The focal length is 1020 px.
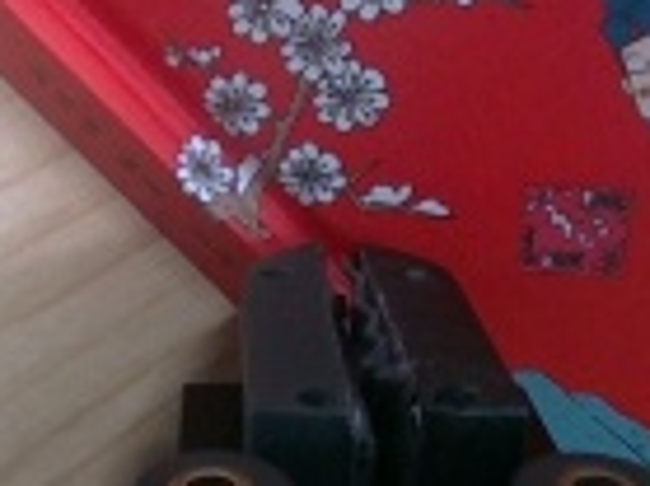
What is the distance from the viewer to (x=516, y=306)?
97 mm

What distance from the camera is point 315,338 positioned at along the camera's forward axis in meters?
0.078

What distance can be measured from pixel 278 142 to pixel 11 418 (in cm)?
3.7

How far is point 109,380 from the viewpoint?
10.3 cm

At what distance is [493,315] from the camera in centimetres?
9.8

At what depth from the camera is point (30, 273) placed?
101 millimetres

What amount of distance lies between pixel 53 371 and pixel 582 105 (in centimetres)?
5.5

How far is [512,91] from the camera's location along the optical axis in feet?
0.283

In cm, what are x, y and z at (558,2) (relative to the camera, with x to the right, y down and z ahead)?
(1.8, -1.8, 8.1)

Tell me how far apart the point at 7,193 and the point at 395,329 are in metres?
0.045

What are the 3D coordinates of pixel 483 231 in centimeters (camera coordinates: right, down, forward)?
(1.4, -0.1, 9.4)

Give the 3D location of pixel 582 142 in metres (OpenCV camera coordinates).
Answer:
(0.021, -0.008, 0.086)

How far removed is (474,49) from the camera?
8.5 centimetres

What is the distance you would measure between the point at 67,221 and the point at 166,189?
0.014 metres

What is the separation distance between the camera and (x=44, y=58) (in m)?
0.093

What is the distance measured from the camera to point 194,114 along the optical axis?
9.7 cm

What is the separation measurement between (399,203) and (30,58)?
1.49 inches
